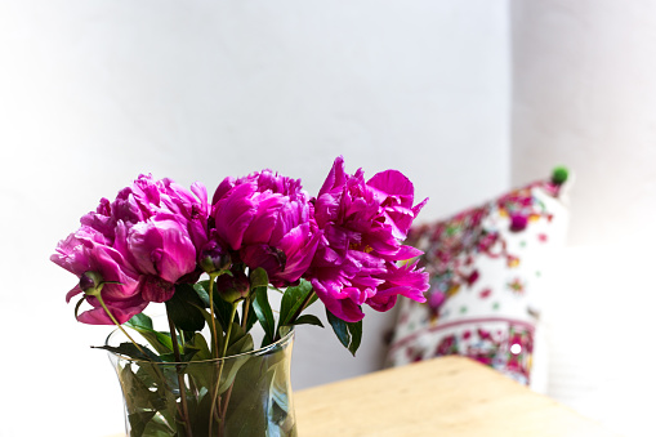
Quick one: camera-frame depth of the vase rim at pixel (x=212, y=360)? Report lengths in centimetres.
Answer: 77
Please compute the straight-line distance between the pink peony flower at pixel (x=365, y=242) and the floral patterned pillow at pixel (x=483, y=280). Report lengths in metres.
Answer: 1.09
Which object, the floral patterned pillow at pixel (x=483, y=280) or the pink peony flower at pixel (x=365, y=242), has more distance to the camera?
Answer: floral patterned pillow
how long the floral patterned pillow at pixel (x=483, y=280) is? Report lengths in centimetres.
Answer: 44
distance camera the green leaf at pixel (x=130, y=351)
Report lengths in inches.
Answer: 31
